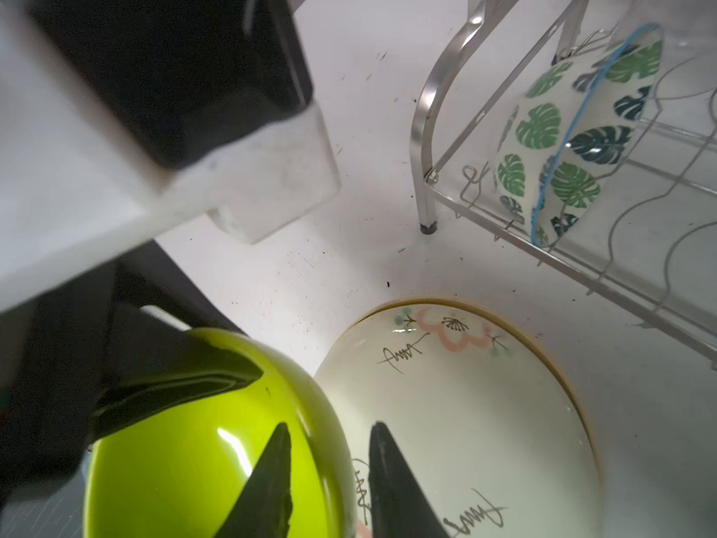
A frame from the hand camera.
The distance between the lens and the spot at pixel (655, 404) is 9.3 inches.
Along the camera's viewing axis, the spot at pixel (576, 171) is 9.9 inches out.
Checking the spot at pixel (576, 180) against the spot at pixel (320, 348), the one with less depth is the spot at pixel (576, 180).
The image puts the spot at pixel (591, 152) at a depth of 9.6 inches.
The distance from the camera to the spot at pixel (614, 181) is 11.6 inches.
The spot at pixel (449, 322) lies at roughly 10.0 inches from the camera.
